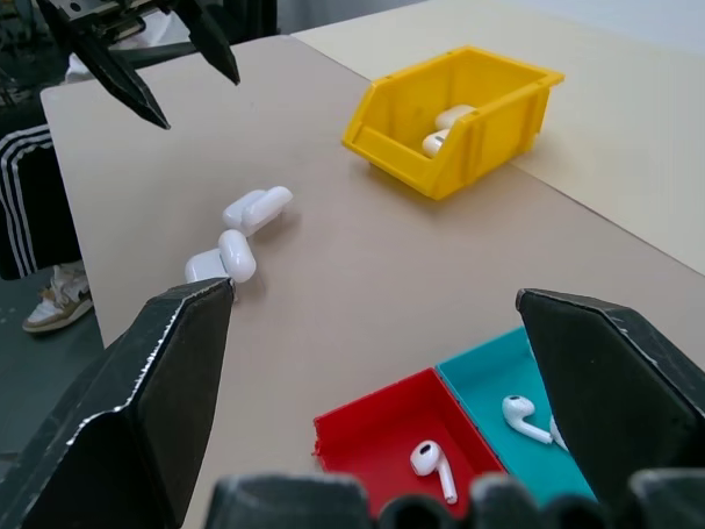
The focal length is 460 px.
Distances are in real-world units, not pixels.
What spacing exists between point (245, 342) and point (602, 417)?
0.846 ft

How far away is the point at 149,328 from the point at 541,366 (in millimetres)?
74

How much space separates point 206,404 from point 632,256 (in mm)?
353

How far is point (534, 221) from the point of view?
14.83 inches

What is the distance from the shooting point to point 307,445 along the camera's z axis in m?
0.247

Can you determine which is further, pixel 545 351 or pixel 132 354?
pixel 545 351

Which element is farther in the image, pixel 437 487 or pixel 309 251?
pixel 309 251

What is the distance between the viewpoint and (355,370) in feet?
0.925

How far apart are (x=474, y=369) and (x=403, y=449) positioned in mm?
61

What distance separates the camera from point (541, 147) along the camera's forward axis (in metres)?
0.460

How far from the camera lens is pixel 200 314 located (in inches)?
3.06

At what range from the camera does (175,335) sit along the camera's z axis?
0.221 ft

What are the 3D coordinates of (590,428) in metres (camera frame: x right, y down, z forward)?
(0.040, 0.027, 0.076)

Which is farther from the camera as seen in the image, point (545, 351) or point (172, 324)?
point (545, 351)

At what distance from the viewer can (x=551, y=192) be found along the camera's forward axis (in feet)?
1.323

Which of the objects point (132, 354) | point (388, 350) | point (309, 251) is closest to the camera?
point (132, 354)

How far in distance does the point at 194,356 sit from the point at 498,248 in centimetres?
31.5

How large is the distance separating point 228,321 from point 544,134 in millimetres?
466

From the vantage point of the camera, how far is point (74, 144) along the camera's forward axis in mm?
534

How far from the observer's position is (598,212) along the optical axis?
0.381 m

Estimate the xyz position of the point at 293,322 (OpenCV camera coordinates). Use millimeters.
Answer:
(-41, 40, 315)

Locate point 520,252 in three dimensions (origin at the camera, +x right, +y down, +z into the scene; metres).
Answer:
(0.128, -0.009, 0.351)

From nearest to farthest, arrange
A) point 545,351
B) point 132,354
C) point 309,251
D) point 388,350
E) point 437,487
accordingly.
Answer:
1. point 132,354
2. point 545,351
3. point 437,487
4. point 388,350
5. point 309,251
